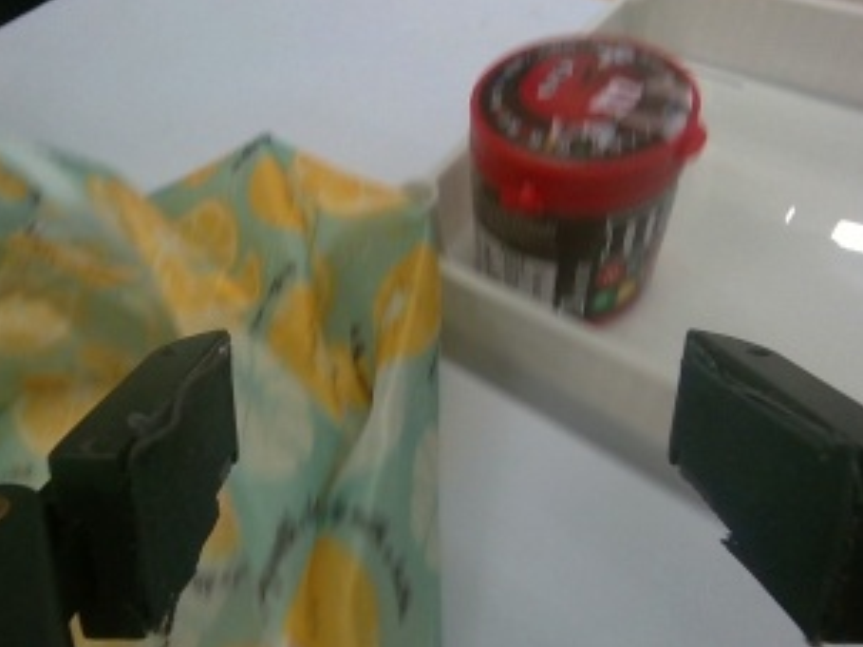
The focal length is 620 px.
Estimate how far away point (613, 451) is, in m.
0.20
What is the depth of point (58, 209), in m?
0.20
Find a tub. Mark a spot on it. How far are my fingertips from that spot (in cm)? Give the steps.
Where the fingertips would meet: pixel (449, 368), depth ≈ 11.2 cm
Tub: pixel (582, 175), depth ≈ 16.8 cm
Ahead = object depth - fingertip depth = 16.8 - 11.2 = 5.6 cm
Right of the fingertips ≈ 4.0 cm
Down from the fingertips ≈ -4.9 cm
Distance = √(ahead² + right² + down²) = √(5.6² + 4.0² + (-4.9)²) = 8.4 cm
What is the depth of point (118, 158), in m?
0.32
